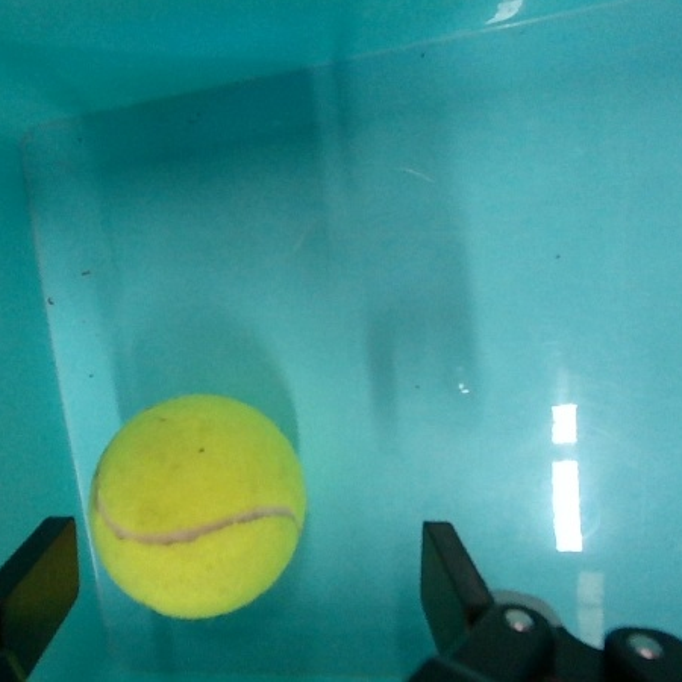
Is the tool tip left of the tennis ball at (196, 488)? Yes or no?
no

